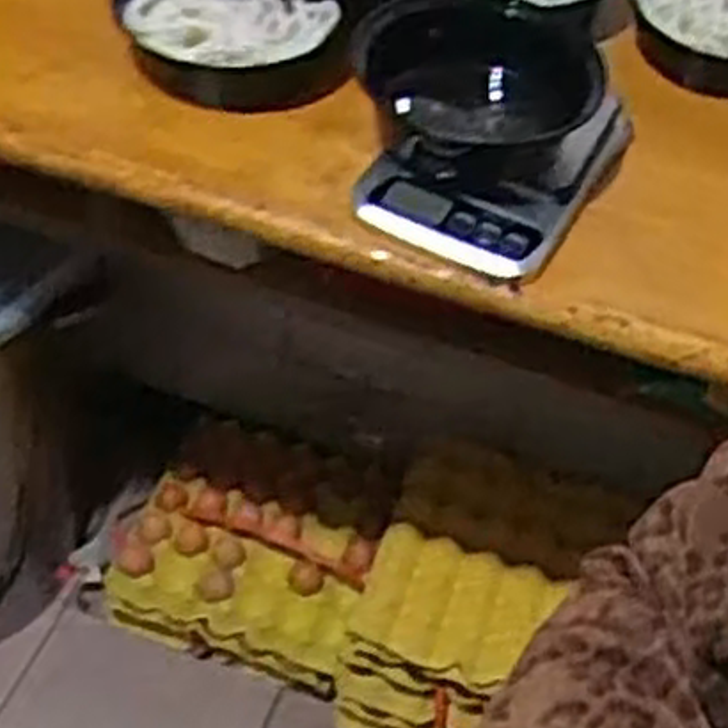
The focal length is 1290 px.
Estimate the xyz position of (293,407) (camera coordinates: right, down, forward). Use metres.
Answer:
(-0.098, 0.061, 1.816)

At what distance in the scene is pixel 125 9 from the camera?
0.951 metres

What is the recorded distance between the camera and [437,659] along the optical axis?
4.891 ft

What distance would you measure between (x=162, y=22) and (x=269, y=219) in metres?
0.198

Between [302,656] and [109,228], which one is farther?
[302,656]

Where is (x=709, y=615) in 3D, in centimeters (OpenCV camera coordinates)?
(9.6, 7.0, 35.9)

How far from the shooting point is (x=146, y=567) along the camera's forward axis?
5.437 feet

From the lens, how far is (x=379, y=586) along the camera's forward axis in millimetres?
1536

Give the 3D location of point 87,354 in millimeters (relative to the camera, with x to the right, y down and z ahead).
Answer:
(-339, -12, 1588)

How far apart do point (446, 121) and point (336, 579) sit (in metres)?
0.882

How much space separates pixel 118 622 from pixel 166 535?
128mm

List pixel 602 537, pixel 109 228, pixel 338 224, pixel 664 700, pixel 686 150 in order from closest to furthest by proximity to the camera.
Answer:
pixel 664 700, pixel 338 224, pixel 686 150, pixel 109 228, pixel 602 537

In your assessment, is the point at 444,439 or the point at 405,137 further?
the point at 444,439

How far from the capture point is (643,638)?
39.4cm

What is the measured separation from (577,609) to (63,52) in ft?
2.340

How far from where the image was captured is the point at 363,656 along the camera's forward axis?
1.532 metres

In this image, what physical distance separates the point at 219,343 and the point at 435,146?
2.702ft

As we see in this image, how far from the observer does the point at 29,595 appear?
5.681ft

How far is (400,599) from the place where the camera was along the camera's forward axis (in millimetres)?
1524

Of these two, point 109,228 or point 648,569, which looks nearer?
point 648,569

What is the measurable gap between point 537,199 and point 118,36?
0.351m

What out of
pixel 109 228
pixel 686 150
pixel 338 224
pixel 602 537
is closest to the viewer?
pixel 338 224

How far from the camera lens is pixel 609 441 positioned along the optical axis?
1.585 m
